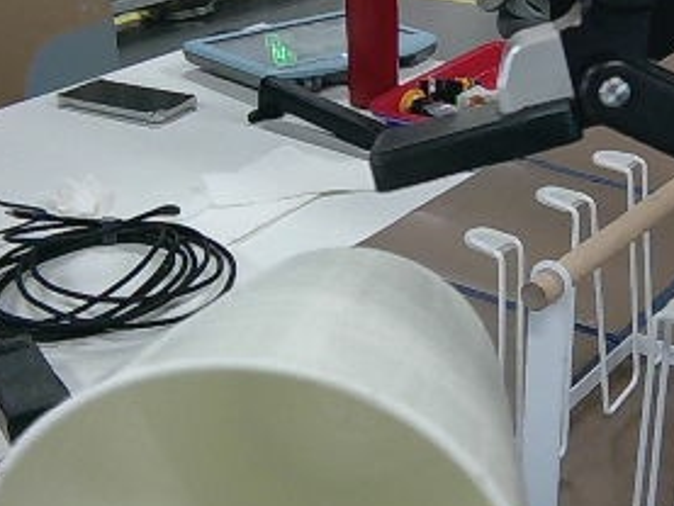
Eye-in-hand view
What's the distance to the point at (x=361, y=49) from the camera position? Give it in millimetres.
1371 mm
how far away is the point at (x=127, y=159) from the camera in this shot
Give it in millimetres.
1274 mm
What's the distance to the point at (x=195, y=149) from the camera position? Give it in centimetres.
130 cm
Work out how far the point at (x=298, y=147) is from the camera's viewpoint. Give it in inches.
51 in
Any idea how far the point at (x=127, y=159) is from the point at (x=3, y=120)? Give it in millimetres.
218 mm
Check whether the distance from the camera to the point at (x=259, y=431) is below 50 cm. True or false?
true
